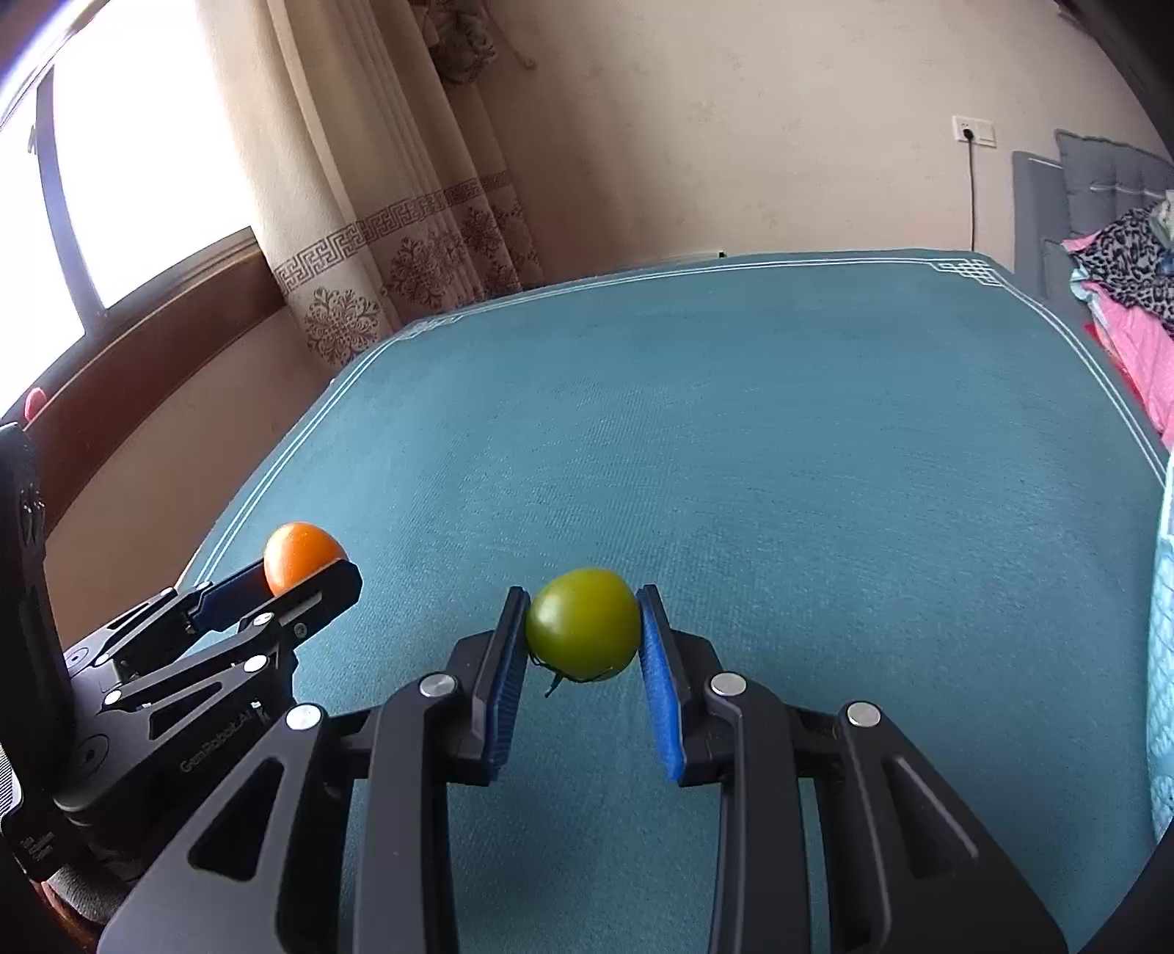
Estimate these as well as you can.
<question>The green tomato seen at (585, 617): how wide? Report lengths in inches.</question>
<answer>1.1in</answer>
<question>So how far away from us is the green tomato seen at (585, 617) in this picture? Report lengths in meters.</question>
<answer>0.101m</answer>
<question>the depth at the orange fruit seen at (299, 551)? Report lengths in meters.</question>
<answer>0.148m</answer>
